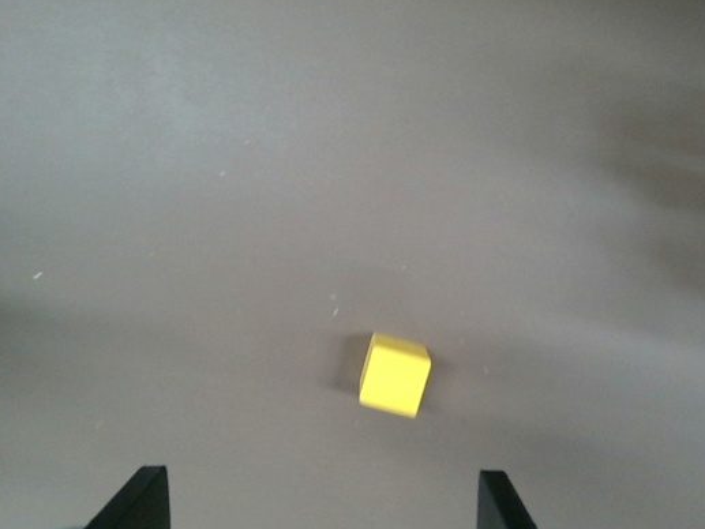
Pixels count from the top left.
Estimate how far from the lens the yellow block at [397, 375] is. 42.7 centimeters from the camera.
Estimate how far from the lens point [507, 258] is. 46.5 centimeters from the camera.
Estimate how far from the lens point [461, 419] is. 48.1 centimeters from the camera.
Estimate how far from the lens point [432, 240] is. 46.5 centimeters from the camera.
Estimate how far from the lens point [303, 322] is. 47.4 centimeters from the camera.
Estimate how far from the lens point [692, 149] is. 45.1 centimeters from the camera.
